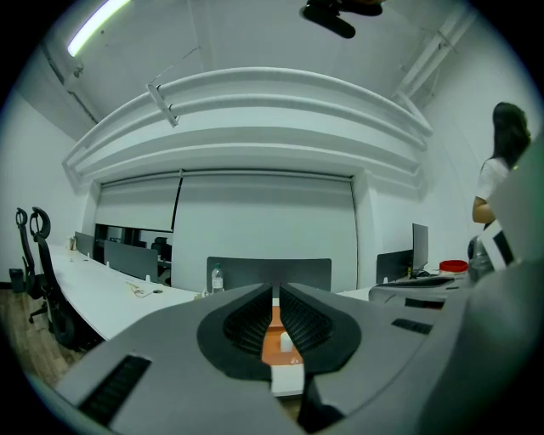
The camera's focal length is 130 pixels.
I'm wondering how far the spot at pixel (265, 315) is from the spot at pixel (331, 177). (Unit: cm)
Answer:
134.3
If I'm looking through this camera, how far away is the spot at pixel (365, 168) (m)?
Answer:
1.040
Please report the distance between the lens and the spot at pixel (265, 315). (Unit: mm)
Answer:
93
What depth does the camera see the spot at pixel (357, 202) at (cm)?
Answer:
114.7
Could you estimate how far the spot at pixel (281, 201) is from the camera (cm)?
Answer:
114.7
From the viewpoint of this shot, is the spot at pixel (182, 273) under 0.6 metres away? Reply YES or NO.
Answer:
NO.
